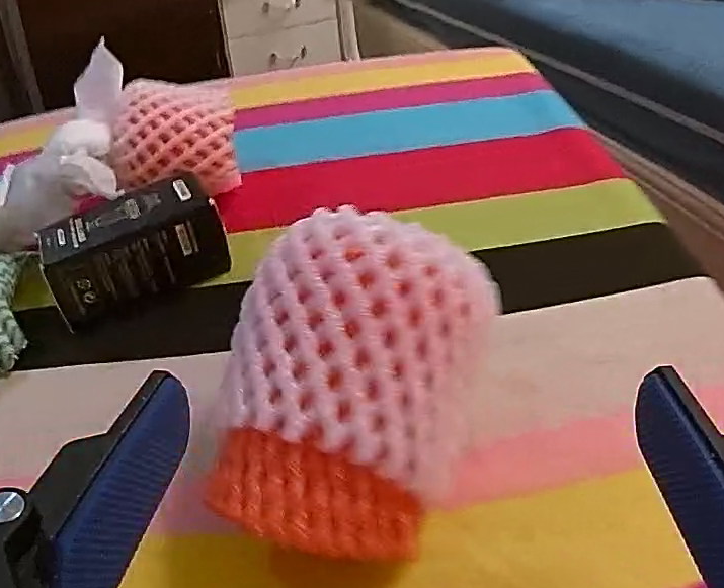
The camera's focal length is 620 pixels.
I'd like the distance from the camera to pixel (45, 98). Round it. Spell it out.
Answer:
Seventy-six centimetres.
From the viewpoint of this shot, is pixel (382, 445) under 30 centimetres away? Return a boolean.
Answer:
True
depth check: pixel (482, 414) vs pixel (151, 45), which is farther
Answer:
Pixel (151, 45).
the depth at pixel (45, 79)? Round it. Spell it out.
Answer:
Seventy-five centimetres.
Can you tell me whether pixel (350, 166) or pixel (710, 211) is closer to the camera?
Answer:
Pixel (350, 166).
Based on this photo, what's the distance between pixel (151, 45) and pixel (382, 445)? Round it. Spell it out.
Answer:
Seventy-seven centimetres.
